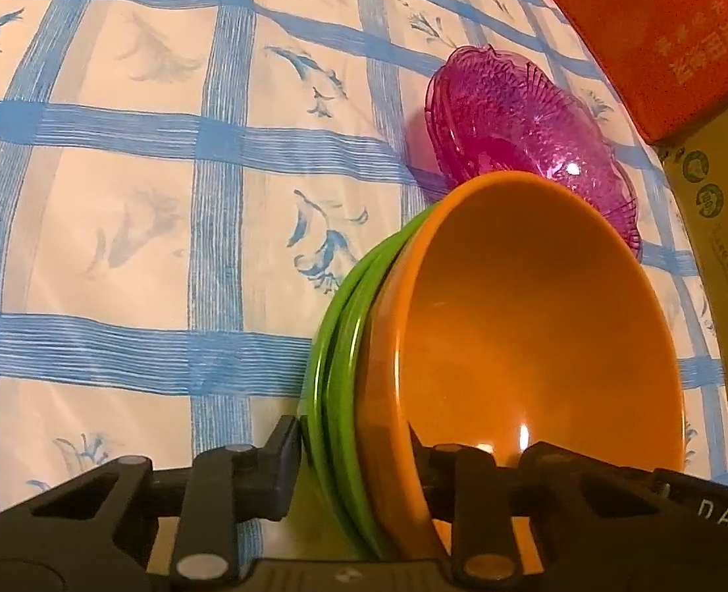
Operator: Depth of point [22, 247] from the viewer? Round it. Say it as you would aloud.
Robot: Eighteen centimetres
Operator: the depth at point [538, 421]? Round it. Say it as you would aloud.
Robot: Nineteen centimetres
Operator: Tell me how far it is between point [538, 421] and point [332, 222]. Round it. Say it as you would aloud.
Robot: Fourteen centimetres
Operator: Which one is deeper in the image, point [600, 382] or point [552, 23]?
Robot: Point [552, 23]
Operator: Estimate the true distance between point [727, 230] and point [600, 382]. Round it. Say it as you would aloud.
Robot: Forty-one centimetres
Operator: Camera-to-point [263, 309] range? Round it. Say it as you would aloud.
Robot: Twenty-two centimetres
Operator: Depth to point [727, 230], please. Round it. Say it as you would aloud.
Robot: Forty-four centimetres
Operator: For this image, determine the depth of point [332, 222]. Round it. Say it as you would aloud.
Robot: Twenty-five centimetres
